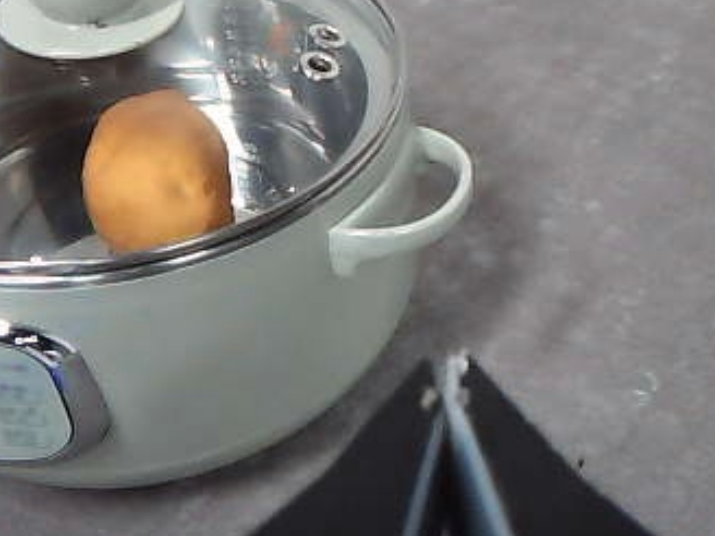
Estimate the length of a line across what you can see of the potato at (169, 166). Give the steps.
Actual size ~ 6.1 cm
Opposite edges: (83, 186), (227, 153)
Size in the image = sqrt((227 - 83)**2 + (186 - 153)**2) = 148 px
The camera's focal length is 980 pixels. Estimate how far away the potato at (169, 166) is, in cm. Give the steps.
Depth = focal length * actual size / size in the image = 980 * 6.1 / 148 = 40.4 cm
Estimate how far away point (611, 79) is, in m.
0.642
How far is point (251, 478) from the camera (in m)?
0.416
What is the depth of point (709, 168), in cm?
57.6
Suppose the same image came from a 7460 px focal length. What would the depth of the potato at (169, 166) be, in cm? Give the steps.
Depth = focal length * actual size / size in the image = 7460 * 6.1 / 148 = 307.5 cm
